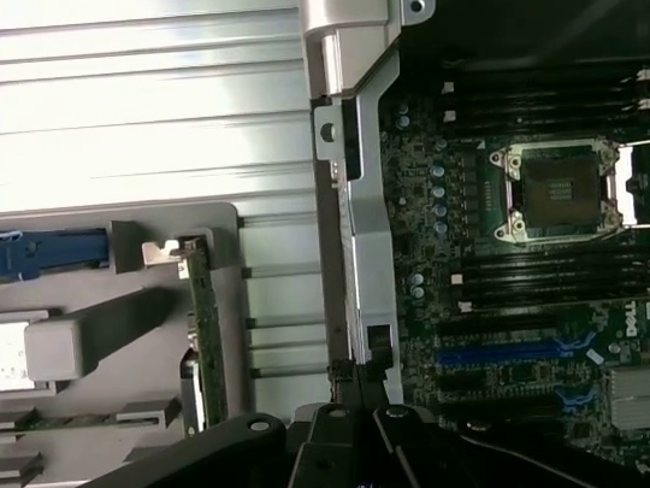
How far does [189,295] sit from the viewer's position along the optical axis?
14.48 inches

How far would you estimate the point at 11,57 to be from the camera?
1.206 ft

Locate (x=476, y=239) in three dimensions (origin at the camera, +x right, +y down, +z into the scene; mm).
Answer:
(112, -4, 349)

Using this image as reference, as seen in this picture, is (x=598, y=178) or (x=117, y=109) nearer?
(x=598, y=178)

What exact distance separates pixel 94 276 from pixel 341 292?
19.0cm

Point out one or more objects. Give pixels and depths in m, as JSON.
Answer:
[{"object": "square metal-framed processor socket", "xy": [555, 188], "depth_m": 0.346}]

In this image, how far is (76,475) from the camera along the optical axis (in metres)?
0.37

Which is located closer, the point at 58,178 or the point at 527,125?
the point at 527,125

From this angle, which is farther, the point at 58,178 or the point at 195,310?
the point at 58,178

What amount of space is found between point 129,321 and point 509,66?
314 millimetres

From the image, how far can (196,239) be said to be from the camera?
0.32 meters

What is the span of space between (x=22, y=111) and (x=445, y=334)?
36.9cm

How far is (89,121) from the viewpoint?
0.37 m

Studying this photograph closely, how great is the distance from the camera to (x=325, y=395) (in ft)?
1.23

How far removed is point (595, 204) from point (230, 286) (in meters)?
0.28

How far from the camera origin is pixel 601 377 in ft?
1.16

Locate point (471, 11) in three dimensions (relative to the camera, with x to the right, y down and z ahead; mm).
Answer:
(71, -113, 227)

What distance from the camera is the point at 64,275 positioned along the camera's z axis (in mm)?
364
